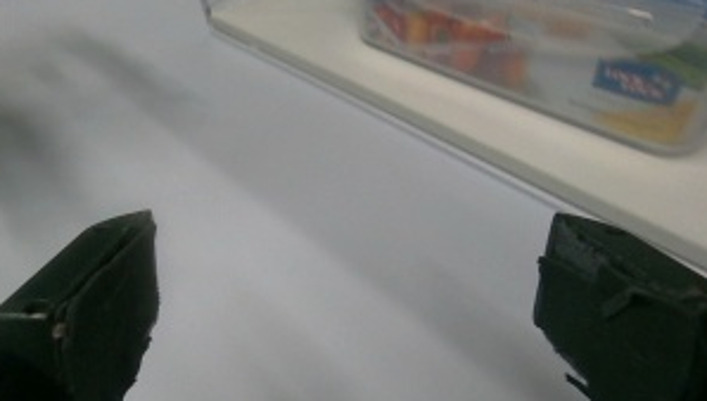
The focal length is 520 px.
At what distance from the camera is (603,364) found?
8.3 centimetres

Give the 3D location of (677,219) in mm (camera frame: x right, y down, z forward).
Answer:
(123, 8, 211)

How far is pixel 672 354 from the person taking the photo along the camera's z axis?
71 millimetres

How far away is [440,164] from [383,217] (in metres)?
0.043

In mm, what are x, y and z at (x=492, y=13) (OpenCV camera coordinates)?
(61, -83, 240)

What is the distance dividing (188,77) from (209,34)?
0.056m

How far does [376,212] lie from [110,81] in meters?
0.215

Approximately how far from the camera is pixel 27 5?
1.424ft

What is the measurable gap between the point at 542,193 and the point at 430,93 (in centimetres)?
8.0

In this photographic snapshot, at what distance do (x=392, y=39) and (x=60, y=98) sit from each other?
216mm

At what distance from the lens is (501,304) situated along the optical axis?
7.81 inches

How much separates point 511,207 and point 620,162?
0.162ft

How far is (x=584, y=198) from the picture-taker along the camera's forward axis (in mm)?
224

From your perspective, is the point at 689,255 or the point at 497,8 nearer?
the point at 689,255

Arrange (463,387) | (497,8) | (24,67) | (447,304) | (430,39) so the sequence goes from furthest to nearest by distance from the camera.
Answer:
(24,67), (430,39), (497,8), (447,304), (463,387)

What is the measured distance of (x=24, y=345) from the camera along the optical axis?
0.059 metres

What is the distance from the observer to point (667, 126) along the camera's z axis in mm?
224

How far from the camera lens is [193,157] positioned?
27.0cm

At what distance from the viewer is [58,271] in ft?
0.224

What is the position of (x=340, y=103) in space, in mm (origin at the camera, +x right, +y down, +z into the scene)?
(-8, -55, 296)

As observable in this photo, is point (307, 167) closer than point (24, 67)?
Yes

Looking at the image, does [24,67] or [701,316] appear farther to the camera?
[24,67]

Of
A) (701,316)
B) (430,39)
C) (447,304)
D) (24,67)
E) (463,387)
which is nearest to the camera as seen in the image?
(701,316)
